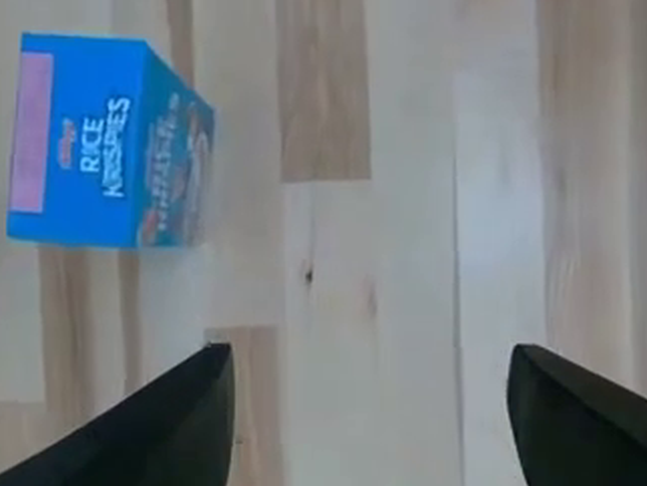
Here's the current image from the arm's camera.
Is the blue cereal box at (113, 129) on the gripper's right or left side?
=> left
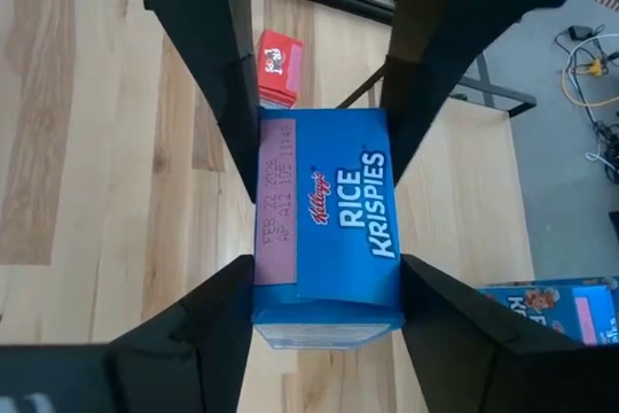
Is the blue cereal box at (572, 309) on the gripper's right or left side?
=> right
